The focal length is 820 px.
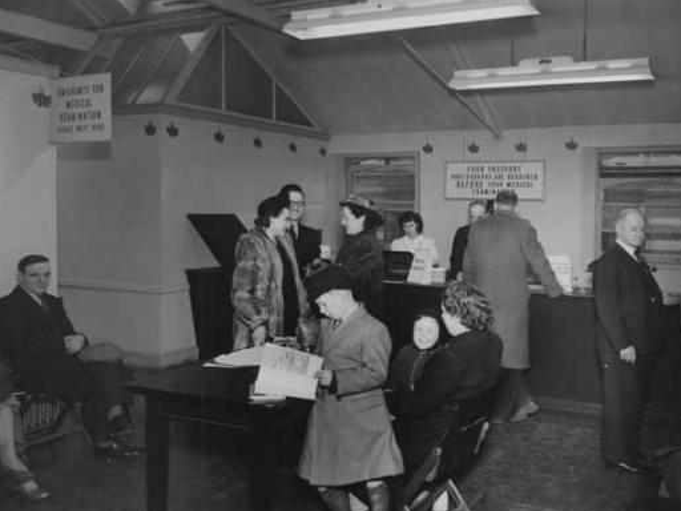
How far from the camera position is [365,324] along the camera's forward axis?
3.61 m

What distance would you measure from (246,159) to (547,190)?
11.3ft

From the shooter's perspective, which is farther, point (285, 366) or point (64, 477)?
point (64, 477)

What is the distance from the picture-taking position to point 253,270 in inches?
193

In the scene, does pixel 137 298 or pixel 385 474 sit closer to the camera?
pixel 385 474

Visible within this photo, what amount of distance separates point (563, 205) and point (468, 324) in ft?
19.3

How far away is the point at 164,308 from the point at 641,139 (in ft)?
17.6

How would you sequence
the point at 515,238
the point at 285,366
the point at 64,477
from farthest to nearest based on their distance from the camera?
the point at 515,238
the point at 64,477
the point at 285,366

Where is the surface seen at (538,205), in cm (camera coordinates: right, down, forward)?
(229, -58, 949)

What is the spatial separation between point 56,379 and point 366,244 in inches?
89.1

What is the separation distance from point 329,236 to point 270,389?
24.3 ft

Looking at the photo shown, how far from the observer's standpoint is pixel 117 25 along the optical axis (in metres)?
7.67

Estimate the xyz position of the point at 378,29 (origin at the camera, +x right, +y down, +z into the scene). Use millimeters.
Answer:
(228, -1356, 4953)

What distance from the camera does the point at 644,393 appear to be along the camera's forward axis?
16.6 ft

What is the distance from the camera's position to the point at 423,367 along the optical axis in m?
3.82

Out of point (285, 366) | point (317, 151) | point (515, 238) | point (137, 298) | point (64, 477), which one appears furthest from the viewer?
point (317, 151)

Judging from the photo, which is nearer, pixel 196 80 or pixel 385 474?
pixel 385 474

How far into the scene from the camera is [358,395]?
3.61 m

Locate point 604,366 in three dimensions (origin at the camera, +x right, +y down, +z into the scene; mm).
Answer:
(1644, 692, 5082)

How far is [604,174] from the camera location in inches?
362

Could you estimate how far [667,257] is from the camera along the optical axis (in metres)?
8.89

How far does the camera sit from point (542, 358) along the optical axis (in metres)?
6.49

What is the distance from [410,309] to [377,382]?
351 cm
